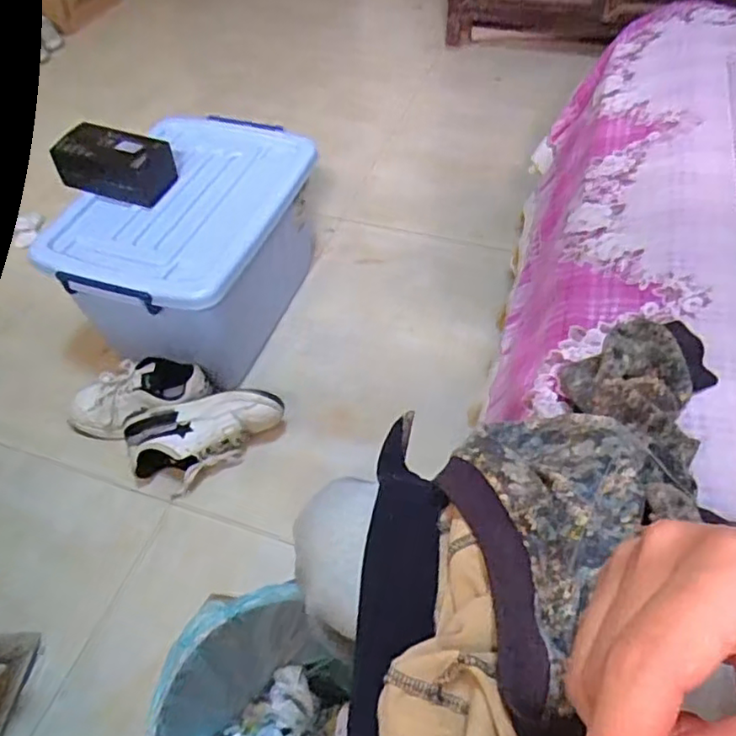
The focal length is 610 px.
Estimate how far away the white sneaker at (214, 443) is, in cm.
106.3
